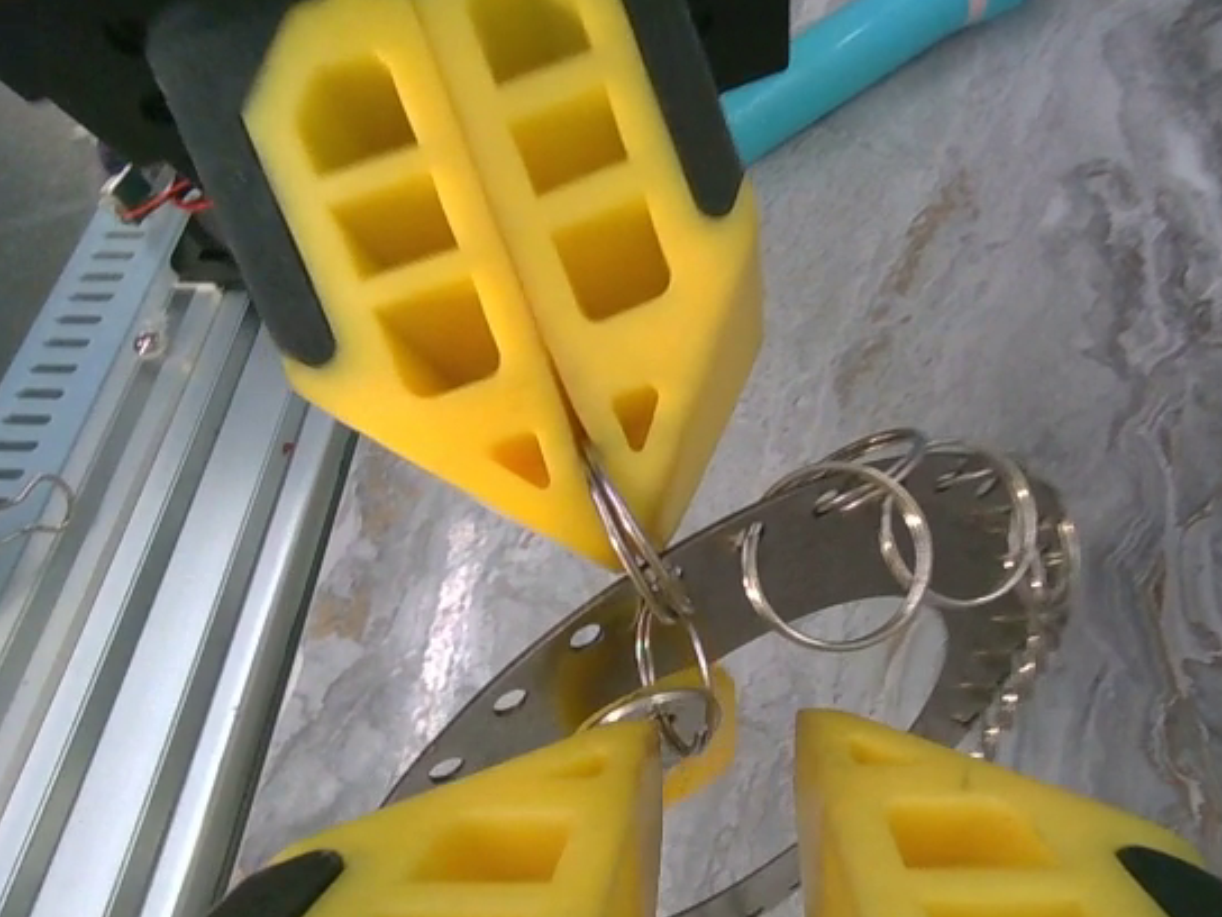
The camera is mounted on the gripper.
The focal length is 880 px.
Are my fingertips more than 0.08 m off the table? yes
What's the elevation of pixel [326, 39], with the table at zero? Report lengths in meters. 0.204
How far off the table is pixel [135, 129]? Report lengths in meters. 0.181
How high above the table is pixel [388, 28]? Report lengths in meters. 0.204
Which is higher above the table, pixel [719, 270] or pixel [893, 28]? pixel [719, 270]
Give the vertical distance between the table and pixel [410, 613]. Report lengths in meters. 0.000
